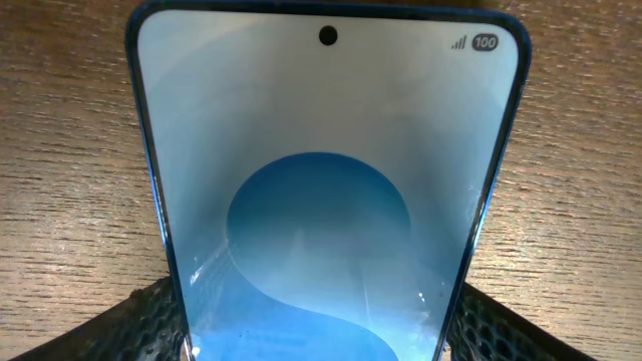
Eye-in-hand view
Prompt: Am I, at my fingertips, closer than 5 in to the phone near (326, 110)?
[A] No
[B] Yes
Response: B

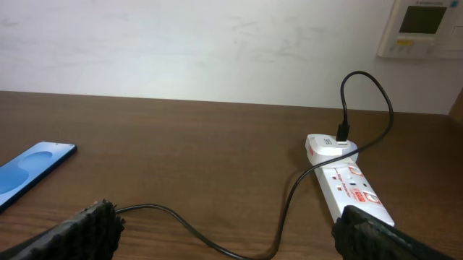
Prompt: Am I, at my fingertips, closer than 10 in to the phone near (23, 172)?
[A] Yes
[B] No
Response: B

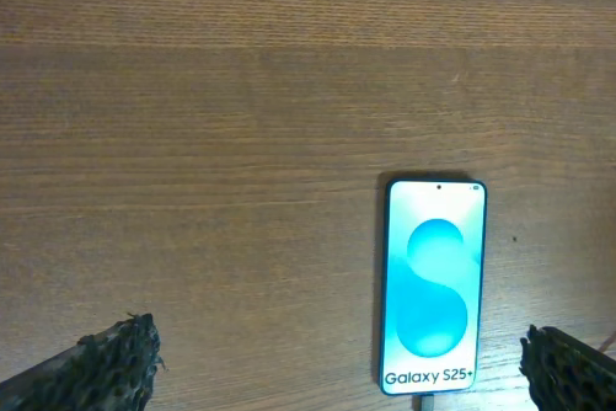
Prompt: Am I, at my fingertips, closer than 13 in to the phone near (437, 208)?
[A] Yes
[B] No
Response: A

